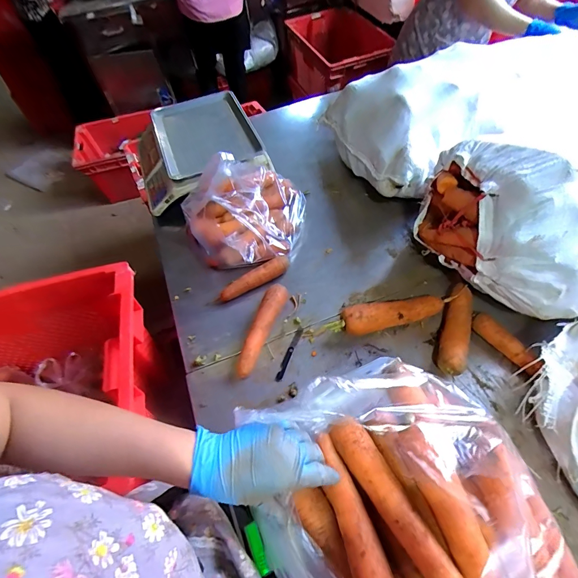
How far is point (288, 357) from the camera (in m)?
0.652
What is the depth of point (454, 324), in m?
0.605
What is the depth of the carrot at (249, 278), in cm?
72.7
